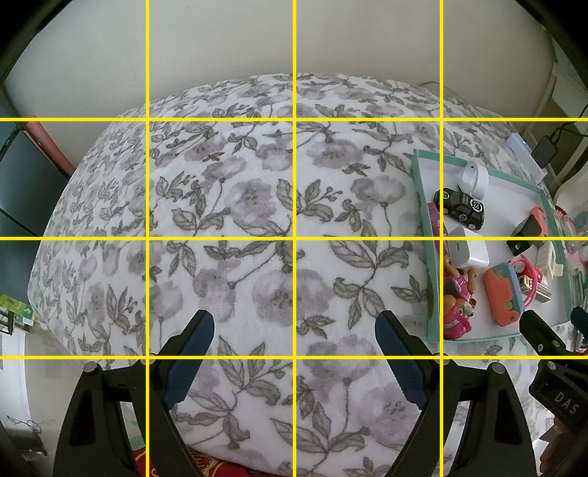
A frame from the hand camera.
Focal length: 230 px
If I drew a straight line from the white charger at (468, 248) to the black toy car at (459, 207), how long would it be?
~64 millimeters.

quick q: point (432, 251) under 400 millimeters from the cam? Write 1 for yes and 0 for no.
1

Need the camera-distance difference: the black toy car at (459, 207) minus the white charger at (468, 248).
~36 millimeters.

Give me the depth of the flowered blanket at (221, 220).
~264 millimeters.

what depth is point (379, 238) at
~231 millimeters.

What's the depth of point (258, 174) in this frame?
~286 millimeters.

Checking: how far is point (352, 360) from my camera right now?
~188 millimeters.

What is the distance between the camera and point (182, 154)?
~330 millimeters.

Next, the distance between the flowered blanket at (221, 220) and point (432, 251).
~238 millimeters.

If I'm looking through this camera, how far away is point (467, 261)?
~170 millimeters.

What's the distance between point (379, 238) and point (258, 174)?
~174 millimeters.

